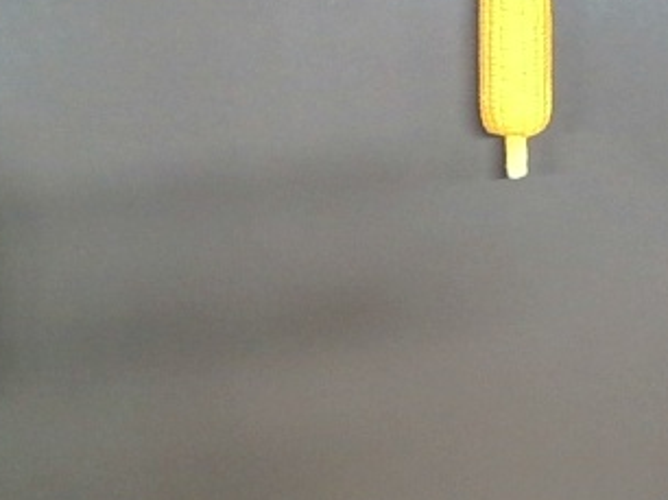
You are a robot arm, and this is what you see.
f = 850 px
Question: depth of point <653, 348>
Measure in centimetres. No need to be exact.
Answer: The depth is 60 centimetres.

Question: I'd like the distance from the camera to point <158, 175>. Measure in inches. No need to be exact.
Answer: 25 inches.

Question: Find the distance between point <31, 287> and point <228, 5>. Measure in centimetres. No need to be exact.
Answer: Around 25 centimetres, point to point.

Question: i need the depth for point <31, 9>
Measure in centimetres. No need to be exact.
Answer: The depth is 61 centimetres.

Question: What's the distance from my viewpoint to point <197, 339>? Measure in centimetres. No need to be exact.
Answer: 65 centimetres or so.

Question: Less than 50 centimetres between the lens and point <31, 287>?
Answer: no

